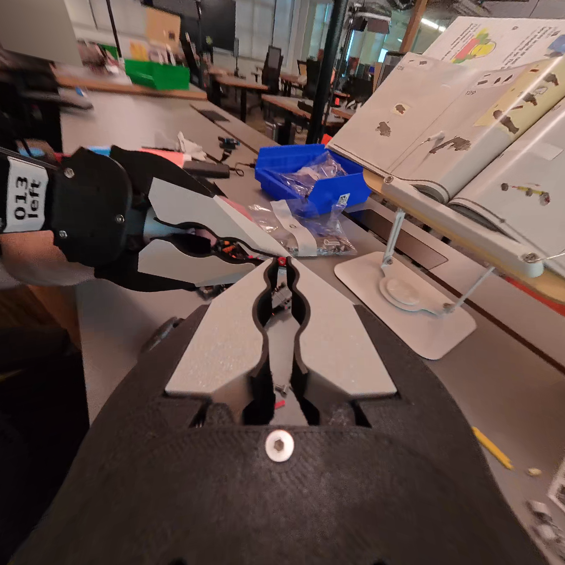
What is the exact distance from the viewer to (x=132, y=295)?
344 mm

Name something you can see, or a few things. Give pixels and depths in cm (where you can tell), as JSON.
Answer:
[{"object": "grey table", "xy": [354, 237], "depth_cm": 56.6}, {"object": "open instruction book", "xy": [443, 122], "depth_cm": 34.1}, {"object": "small red peg", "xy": [281, 260]}, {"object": "white stand", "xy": [403, 302], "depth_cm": 41.0}, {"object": "blue bin", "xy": [305, 174], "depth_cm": 67.2}]

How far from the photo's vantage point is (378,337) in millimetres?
80

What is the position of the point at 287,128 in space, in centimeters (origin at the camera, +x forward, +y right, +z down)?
(291.8, 6.0, -190.0)

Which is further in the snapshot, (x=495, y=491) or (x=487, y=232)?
(x=487, y=232)

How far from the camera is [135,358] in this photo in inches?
11.02

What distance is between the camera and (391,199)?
354 millimetres

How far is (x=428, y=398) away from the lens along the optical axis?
0.206ft

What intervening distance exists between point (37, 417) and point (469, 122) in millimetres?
670

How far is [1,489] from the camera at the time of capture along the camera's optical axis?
21.8 cm

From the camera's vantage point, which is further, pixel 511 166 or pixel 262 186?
pixel 262 186

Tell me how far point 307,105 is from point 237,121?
1.497 meters

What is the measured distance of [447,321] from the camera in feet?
1.328

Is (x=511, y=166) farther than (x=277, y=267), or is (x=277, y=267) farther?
(x=511, y=166)

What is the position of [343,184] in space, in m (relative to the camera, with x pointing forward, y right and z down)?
(0.581, 0.149, -0.240)

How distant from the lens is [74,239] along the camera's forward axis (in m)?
0.159

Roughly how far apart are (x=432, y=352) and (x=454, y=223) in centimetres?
18.9

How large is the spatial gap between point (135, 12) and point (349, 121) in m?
7.494
